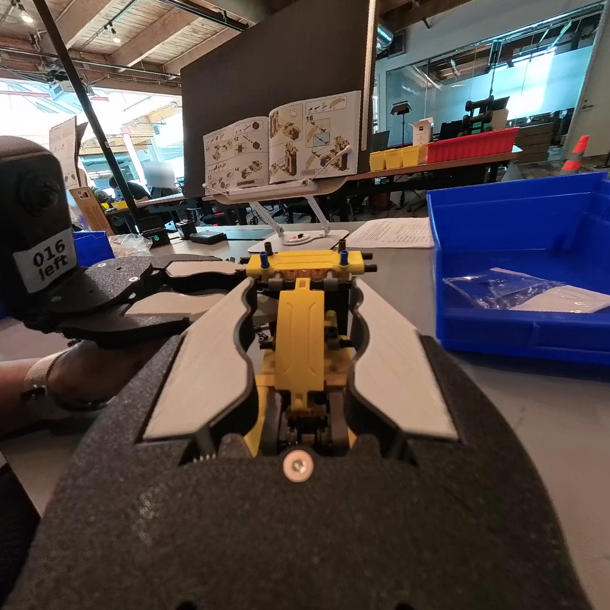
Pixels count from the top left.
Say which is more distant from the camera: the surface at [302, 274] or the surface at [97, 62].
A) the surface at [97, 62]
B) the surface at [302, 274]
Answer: A
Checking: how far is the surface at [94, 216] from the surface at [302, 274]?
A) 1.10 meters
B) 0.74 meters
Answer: A
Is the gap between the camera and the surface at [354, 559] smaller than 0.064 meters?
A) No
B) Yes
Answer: B
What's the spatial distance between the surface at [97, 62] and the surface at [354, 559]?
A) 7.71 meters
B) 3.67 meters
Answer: A
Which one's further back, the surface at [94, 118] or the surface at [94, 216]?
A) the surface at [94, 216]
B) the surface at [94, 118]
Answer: B
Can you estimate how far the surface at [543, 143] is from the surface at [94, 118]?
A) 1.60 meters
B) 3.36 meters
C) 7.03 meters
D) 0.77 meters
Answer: C
